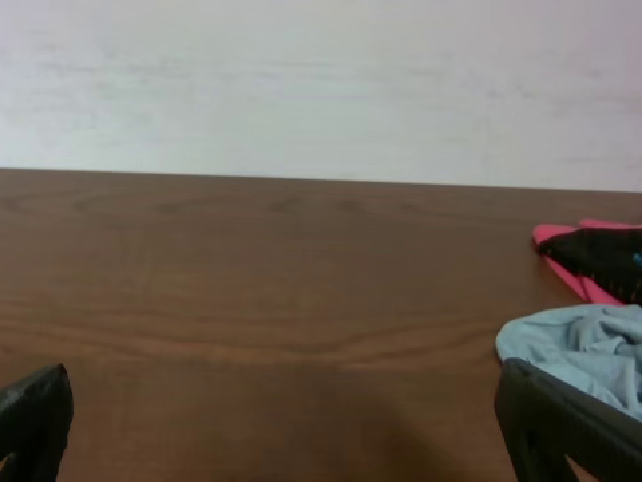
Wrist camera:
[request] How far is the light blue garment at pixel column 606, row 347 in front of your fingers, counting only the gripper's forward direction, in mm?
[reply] About 170mm
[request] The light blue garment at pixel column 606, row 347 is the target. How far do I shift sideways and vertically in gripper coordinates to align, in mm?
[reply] 226mm to the right and 121mm down
